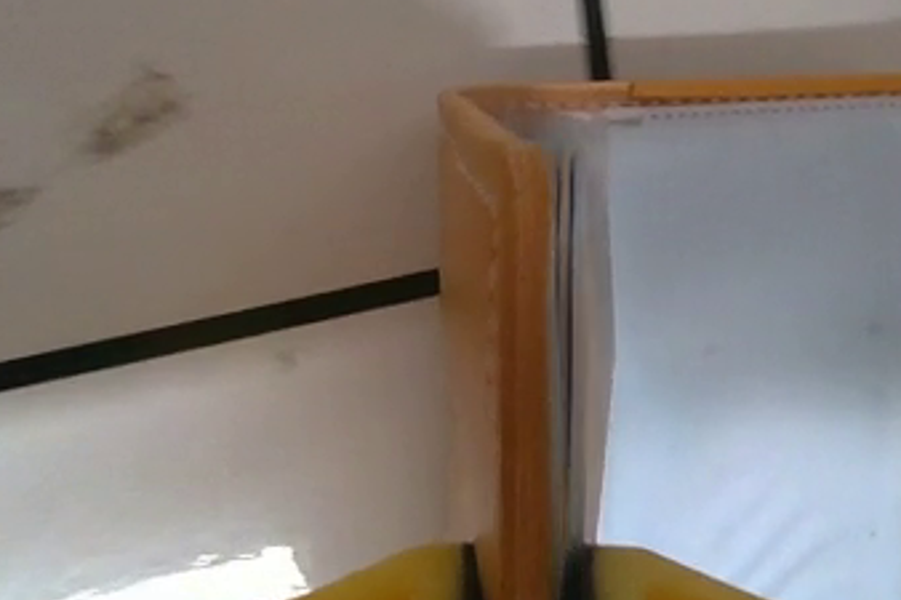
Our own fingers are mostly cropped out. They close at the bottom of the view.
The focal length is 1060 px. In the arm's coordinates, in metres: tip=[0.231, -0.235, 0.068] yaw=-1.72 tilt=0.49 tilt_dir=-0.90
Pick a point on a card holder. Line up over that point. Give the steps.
Card holder: at (718, 321)
Spot straight below the gripper: (381, 408)
Error right in the image: about 0.050 m
Error up in the image: about 0.011 m
Image right, in the arm's axes = (cos(yaw), sin(yaw)) = (cos(-1.72), sin(-1.72)) = (-0.149, -0.989)
Image up, in the arm's axes = (-sin(yaw), cos(yaw)) = (0.989, -0.149)
Move = error right * image right + error up * image up = 0.050 * (-0.149, -0.989) + 0.011 * (0.989, -0.149) = (0.003, -0.051) m
New position = tip + move = (0.231, -0.235) + (0.003, -0.051) = (0.234, -0.286) m
Length of the move = sqrt(0.003^2 + (-0.051)^2) = 0.051 m
Already lined up (within 0.02 m)? 0.051 >= 0.02, so no
